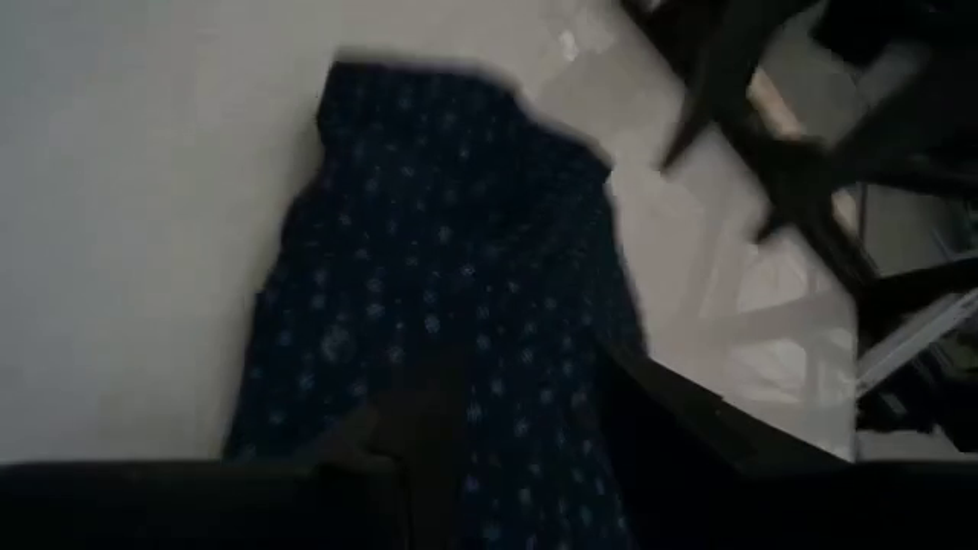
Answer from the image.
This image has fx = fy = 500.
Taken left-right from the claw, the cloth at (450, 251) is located 3.1 cm left.
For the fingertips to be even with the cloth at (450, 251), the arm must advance 12.8 cm.
